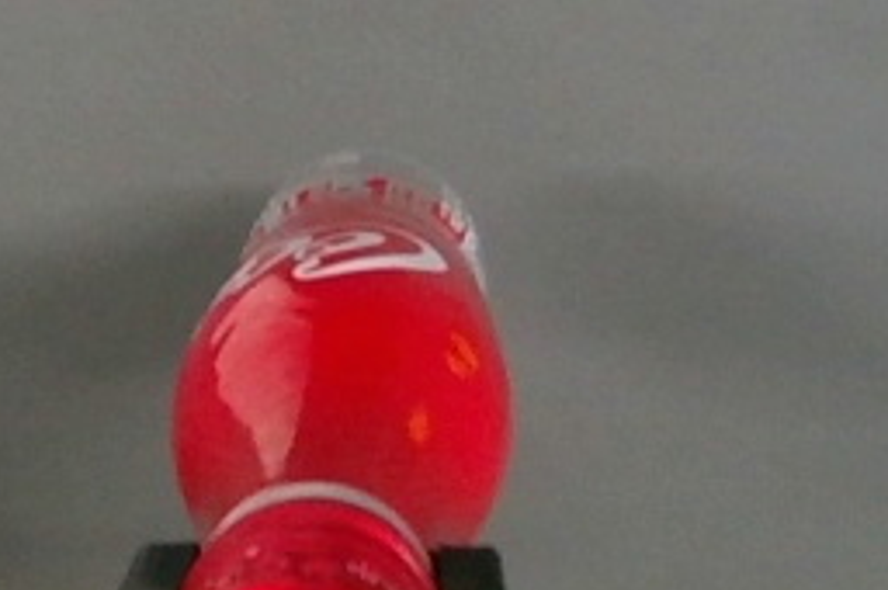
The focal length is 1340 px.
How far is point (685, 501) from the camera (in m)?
0.45
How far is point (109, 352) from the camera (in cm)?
43.1
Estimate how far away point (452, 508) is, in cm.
17.8
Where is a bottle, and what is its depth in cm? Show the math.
Location: (341, 390)
Endpoints: (180, 485), (496, 490)
Size in pixels = √((496 − 180)² + (490 − 485)²) = 316 px
True size ≈ 4.5 cm
Distance from the camera = focal length × true size ÷ size in pixels = 1340 × 4.5 ÷ 316 = 19.1 cm
